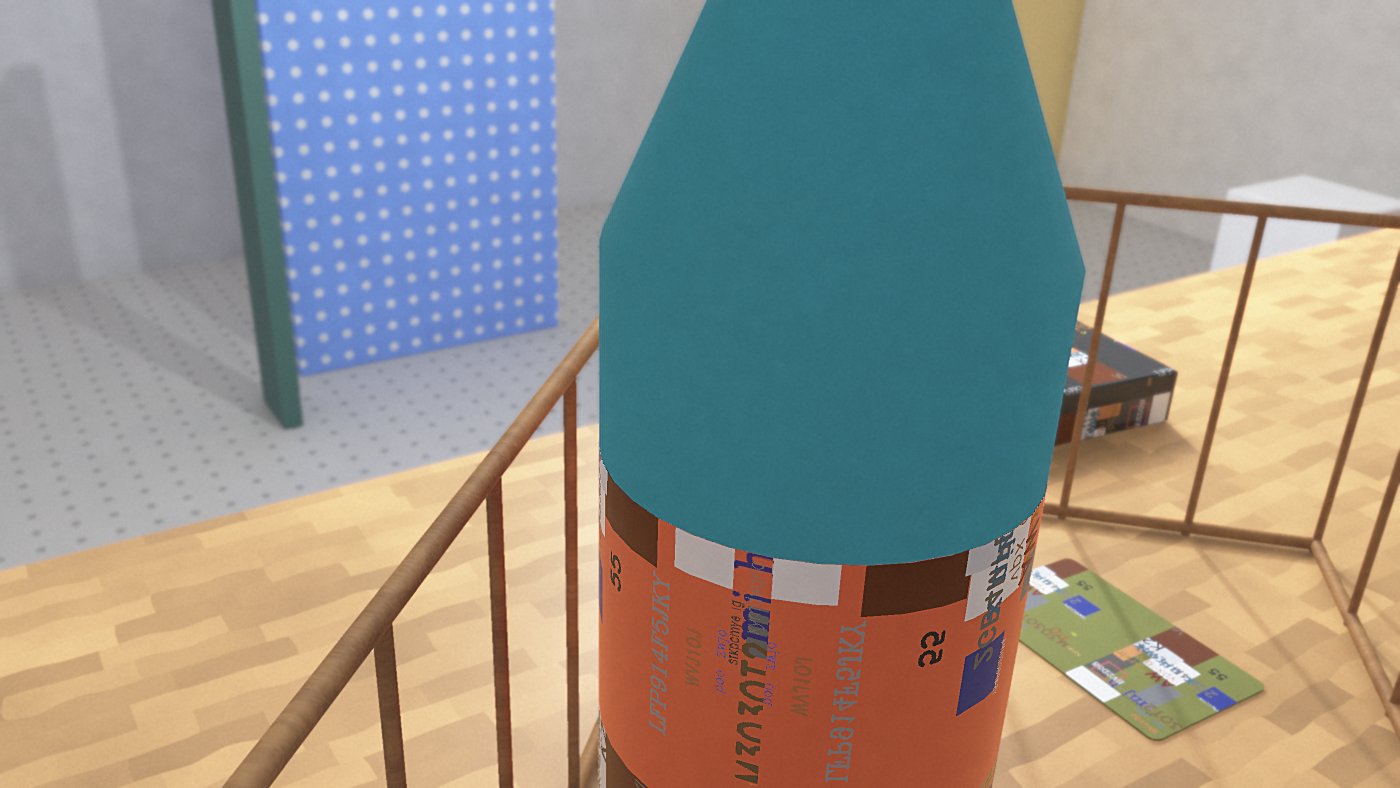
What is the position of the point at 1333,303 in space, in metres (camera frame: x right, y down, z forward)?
(0.379, -0.054, 0.721)

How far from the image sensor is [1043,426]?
180 mm

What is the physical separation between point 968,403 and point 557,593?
0.280 meters

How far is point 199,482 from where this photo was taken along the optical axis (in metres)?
2.120

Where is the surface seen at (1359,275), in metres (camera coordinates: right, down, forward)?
(0.422, -0.076, 0.770)

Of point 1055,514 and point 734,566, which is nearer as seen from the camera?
point 734,566

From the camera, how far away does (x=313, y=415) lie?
237.1 centimetres

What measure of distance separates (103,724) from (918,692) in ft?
0.896

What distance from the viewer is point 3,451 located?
7.202ft

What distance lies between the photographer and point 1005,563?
0.607 ft

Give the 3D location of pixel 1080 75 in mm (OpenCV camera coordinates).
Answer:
(1229, -1028, 3887)

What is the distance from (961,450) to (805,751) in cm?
5.5

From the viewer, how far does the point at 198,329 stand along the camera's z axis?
2.738 metres

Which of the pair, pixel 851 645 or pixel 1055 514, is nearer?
pixel 851 645

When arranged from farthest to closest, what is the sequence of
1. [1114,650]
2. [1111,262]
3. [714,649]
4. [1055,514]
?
1. [1055,514]
2. [1111,262]
3. [1114,650]
4. [714,649]

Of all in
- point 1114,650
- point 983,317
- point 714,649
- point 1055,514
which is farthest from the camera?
point 1055,514

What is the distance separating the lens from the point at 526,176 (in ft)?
8.646

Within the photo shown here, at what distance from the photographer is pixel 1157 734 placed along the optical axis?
1.198ft

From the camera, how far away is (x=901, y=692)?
0.605 feet

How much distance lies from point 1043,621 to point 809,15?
30.7cm

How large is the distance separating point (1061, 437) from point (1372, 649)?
16.4 centimetres

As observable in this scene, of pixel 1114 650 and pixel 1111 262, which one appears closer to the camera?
pixel 1114 650

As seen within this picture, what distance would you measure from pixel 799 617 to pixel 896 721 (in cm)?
2.6
